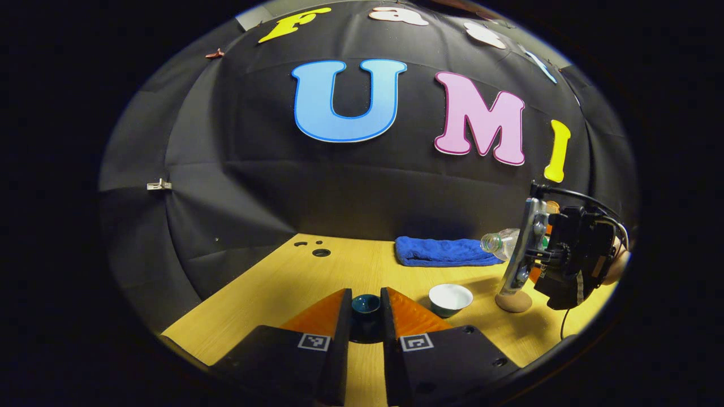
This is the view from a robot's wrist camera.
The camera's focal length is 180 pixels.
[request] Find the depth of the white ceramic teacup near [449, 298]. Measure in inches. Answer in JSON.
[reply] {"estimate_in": 10.3}
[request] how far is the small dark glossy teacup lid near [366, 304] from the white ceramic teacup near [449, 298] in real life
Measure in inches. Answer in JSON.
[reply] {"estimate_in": 9.0}
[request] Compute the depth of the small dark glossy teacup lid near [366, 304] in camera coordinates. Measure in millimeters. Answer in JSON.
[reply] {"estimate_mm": 120}
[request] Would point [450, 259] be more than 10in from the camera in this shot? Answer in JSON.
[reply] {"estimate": true}
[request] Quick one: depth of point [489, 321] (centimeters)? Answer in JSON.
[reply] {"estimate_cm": 20.4}
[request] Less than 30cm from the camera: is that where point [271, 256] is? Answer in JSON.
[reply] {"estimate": false}
